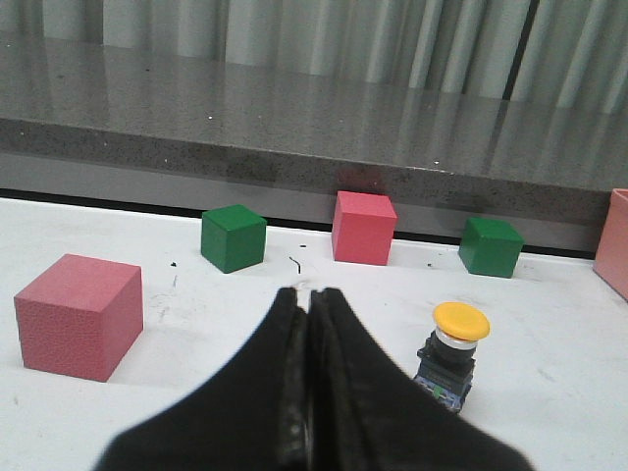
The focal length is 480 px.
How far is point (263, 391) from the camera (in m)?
0.073
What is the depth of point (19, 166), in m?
0.557
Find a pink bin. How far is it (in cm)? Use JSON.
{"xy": [611, 257], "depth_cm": 55.2}
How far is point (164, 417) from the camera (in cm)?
6.4
